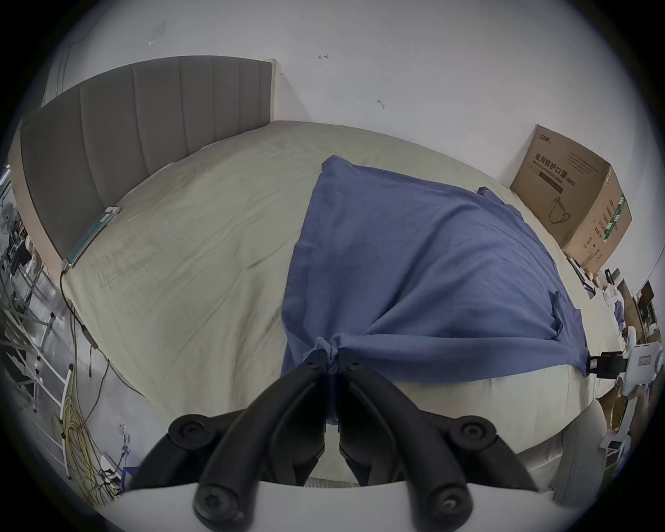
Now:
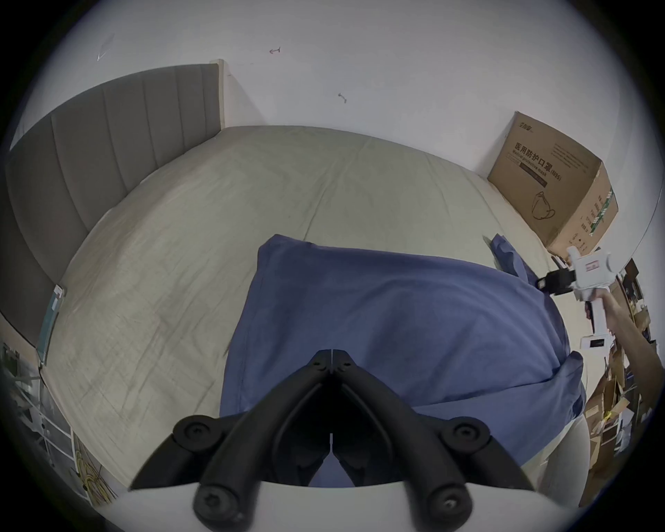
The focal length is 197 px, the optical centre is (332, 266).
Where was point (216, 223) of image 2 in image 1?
[283, 172]
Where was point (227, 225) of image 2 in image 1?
[293, 173]
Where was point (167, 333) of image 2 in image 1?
[238, 223]
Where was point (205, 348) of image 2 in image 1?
[273, 232]
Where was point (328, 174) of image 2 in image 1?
[370, 157]
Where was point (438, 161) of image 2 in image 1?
[464, 166]
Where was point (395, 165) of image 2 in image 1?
[424, 161]
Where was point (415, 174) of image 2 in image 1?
[442, 169]
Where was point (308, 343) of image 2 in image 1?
[360, 235]
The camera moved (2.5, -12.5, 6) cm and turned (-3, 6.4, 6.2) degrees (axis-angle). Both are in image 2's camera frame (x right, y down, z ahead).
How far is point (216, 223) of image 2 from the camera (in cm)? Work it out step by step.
Same point in image 1: (283, 172)
Lens distortion: too large to triangulate
Depth by eye ≈ 27.0 cm
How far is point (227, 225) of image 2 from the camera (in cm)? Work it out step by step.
Same point in image 1: (293, 173)
Lens distortion: too large to triangulate
Depth by eye ≈ 27.0 cm
